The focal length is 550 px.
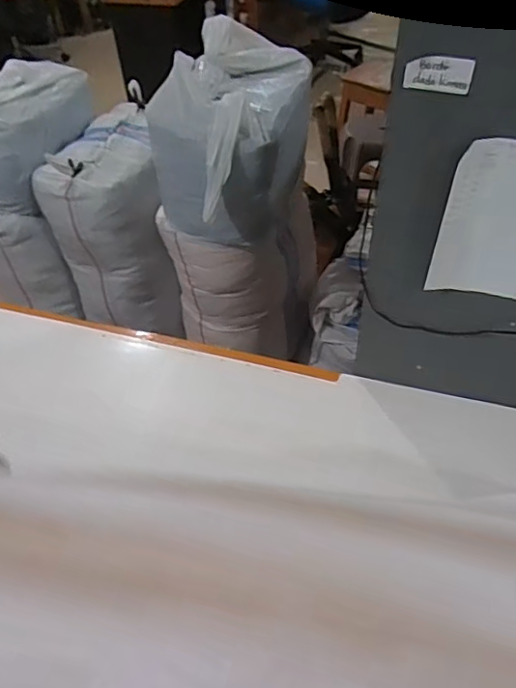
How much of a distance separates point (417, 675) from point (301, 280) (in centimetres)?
128.6

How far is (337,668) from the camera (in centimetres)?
60.2

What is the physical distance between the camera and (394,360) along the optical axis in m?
0.840

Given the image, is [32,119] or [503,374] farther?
[32,119]

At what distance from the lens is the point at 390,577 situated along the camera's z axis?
2.096 ft

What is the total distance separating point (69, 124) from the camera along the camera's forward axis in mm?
1556

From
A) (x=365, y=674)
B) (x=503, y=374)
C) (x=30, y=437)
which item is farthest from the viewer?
(x=30, y=437)

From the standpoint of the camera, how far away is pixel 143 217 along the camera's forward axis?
144.8cm

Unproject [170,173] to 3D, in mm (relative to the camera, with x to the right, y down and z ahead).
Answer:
(-209, -407, 1318)

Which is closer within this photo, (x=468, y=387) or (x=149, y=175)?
(x=468, y=387)

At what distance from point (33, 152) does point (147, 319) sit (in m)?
0.546

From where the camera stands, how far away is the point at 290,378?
0.908 meters

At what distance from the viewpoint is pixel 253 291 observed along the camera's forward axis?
4.996 ft

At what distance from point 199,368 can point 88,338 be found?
215 millimetres

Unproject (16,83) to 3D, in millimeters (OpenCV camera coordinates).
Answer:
(-667, -720, 1529)

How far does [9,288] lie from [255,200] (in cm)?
84.5

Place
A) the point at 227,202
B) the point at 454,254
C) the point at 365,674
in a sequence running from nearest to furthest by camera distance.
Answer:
the point at 365,674
the point at 454,254
the point at 227,202

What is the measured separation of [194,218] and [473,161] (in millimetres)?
874

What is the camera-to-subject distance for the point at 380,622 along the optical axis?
24.19 inches

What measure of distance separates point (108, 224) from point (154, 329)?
0.359 metres

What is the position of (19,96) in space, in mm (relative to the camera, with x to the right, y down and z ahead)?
(-646, -672, 1498)

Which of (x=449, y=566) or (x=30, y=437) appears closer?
(x=449, y=566)

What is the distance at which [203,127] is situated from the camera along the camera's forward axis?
119.0 centimetres
